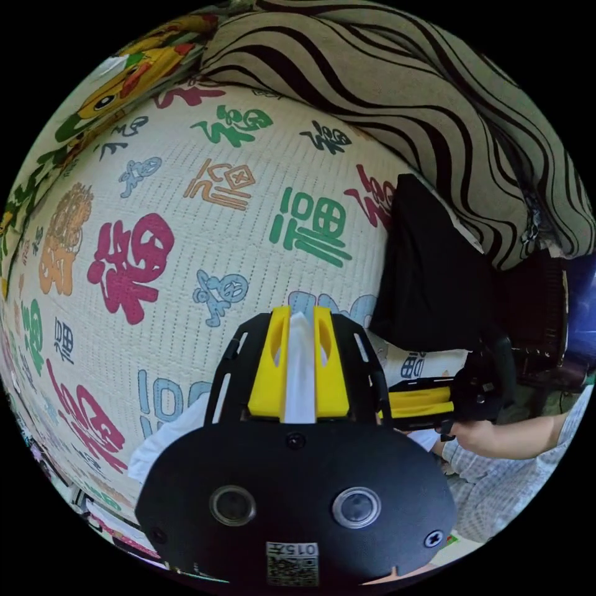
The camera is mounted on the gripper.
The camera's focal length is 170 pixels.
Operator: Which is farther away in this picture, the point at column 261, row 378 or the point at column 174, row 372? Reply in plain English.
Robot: The point at column 174, row 372 is further.
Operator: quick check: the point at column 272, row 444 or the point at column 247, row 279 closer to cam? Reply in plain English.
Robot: The point at column 272, row 444, it seems.
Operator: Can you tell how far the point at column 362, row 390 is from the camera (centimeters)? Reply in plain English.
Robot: 6.6 cm, roughly.
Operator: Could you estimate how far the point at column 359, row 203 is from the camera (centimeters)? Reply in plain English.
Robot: About 20.1 cm.
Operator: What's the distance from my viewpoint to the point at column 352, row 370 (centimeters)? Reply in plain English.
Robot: Estimated at 7.6 cm.
